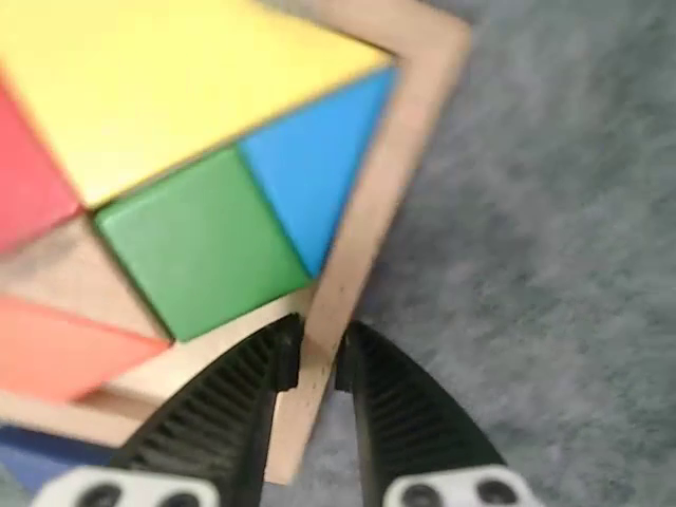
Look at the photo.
Prompt: what is distance of the blue triangle at (317, 169) to the camera
Give it in mm. Just the number.
Response: 113

Prompt: How much distance separates the camera from the spot at pixel (388, 112) in mm? Just the number.
Response: 107

Prompt: Please report the distance between the lens and the spot at pixel (499, 105). Give it in mm. Just the number.
Response: 109

Prompt: How far is the spot at pixel (247, 238) from where the picture was taken in mm? Just the number.
Response: 117

Prompt: How far away from the viewer does the spot at pixel (482, 279) sit in mm? Just the number.
Response: 123

Prompt: What's the camera depth reading for the spot at pixel (501, 243) in mm? Just the number.
Response: 120

Prompt: What's the depth to the spot at pixel (57, 358) in mm? Just the number.
Response: 126

